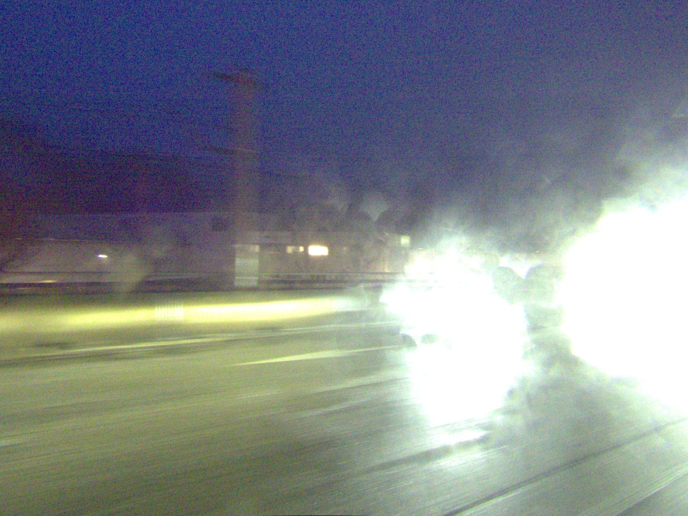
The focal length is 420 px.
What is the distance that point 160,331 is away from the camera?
7.05m

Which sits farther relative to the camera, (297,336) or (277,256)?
(277,256)

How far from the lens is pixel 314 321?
880 cm

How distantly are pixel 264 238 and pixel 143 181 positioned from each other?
4563 centimetres

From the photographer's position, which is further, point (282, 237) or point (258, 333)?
point (282, 237)

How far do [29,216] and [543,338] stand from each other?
32.3m

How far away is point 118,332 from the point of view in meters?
6.72

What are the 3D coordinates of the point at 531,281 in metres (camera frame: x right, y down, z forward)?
(3.93, 0.46, 9.12)

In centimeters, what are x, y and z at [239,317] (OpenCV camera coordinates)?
(-198, 109, 789)

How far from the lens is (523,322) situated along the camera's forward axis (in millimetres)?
8499

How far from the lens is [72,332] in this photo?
6354mm

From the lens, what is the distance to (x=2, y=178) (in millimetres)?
26478

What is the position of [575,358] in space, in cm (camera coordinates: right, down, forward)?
(366, 153, 691)

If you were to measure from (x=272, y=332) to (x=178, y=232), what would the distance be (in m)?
70.0

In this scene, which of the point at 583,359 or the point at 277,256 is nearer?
the point at 583,359

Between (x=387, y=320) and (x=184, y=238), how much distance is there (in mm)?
68023

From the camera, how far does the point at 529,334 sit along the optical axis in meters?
8.72

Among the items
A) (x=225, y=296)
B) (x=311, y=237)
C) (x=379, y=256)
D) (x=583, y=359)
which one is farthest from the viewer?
(x=311, y=237)

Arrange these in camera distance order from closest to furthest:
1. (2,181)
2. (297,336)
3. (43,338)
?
(43,338) < (297,336) < (2,181)

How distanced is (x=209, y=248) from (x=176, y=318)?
64.8m

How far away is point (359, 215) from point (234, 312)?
46.7 metres

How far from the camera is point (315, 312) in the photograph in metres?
8.86

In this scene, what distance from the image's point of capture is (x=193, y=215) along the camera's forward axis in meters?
70.5
